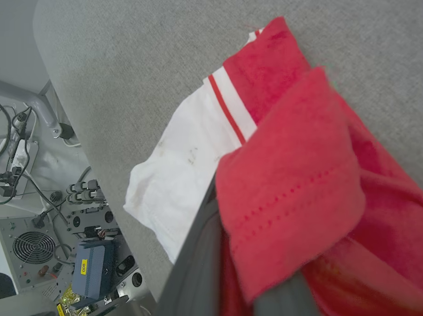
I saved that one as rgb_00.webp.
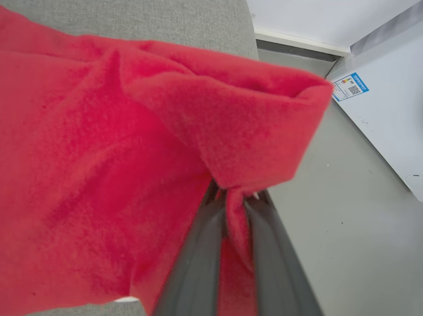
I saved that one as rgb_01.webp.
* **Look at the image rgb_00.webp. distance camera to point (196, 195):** 16.0cm
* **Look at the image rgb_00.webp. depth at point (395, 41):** 13.2cm
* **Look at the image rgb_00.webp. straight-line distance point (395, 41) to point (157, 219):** 20.6cm
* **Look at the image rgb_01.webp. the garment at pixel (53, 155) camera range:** 14.6cm
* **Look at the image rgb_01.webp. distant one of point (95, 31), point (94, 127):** point (95, 31)
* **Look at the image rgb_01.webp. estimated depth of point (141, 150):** 15.2cm
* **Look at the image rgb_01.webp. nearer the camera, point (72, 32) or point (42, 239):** point (42, 239)
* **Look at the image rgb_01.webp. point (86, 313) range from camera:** 15.8cm
